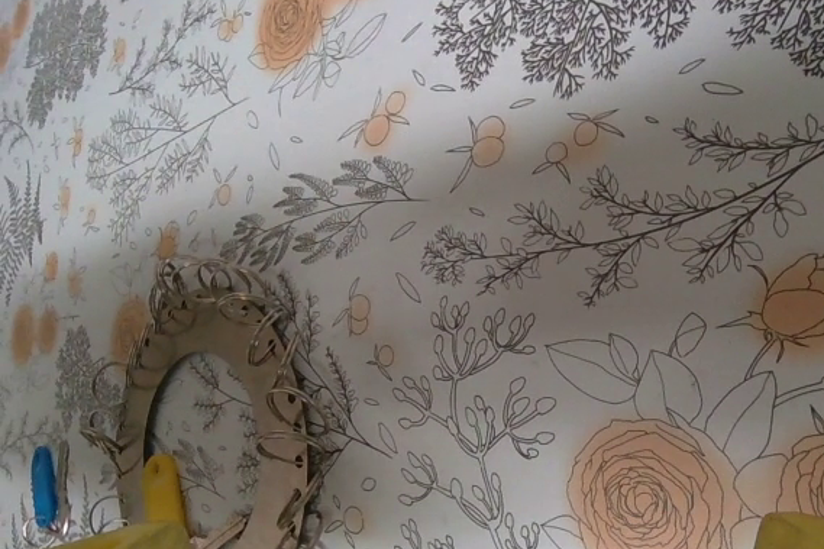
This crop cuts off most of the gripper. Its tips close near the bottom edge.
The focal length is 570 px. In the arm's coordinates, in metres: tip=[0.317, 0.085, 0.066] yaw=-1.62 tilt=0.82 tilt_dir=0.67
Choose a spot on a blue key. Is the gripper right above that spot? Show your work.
Blue key: pixel (44, 470)
Spot straight below the gripper: (602, 498)
Error right in the picture ≈ -0.333 m
Error up in the picture ≈ -0.008 m (measured parallel to the ground, though from here the point appears above the landing spot)
Picture right, in the arm's axes = (cos(yaw), sin(yaw)) = (cos(-1.62), sin(-1.62)) = (-0.049, -0.999)
Picture up, in the arm's axes = (-sin(yaw), cos(yaw)) = (0.999, -0.049)
Move = error right × picture right + error up × picture up = -0.333 × (-0.049, -0.999) + (-0.008) × (0.999, -0.049) = (0.008, 0.333) m
Goal = tip + move = (0.317, 0.085) + (0.008, 0.333) = (0.325, 0.418) m
Distance to move = √(0.008² + 0.333²) = 0.333 m
Lined up (within 0.02 m)? 0.333 ≥ 0.02, so no
